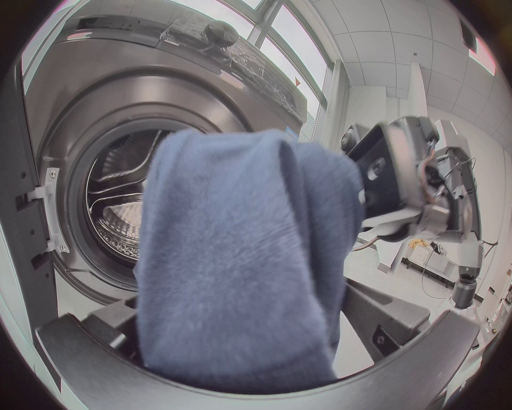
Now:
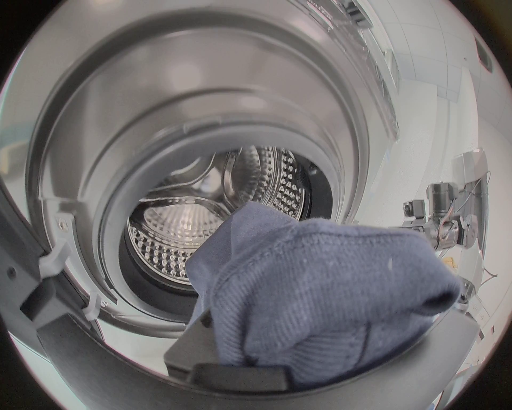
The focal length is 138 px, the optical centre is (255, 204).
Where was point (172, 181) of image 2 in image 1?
[126, 181]
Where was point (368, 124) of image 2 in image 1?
[244, 111]
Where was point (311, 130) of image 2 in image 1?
[184, 119]
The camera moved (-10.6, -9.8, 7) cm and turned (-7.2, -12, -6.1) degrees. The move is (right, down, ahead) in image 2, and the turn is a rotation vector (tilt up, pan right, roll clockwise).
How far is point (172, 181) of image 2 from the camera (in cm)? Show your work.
In image 1: (126, 181)
Lens distortion: too large to triangulate
Depth by eye ≈ 33.0 cm
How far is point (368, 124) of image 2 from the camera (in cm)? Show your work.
In image 1: (244, 111)
Lens distortion: too large to triangulate
Depth by eye ≈ 13.6 cm
